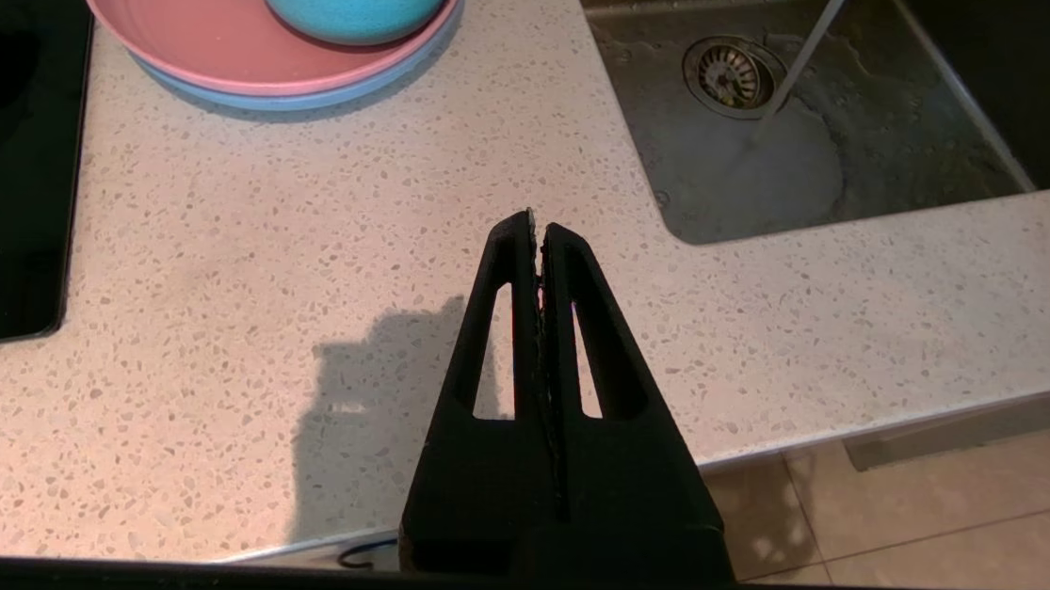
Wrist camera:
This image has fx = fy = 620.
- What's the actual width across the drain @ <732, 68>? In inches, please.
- 4.1 in
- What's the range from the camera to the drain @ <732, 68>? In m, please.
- 0.692 m
